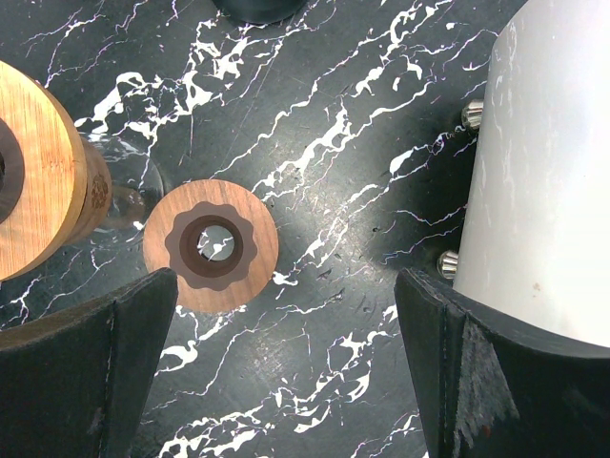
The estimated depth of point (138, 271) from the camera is 0.303 meters.
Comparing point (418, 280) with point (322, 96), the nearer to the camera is point (418, 280).
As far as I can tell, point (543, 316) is 0.152 meters from the camera.
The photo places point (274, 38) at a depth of 0.302 meters.
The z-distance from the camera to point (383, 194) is 0.315 meters.
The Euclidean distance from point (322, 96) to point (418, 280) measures 0.223 meters.
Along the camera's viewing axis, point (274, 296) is 0.312 meters out.
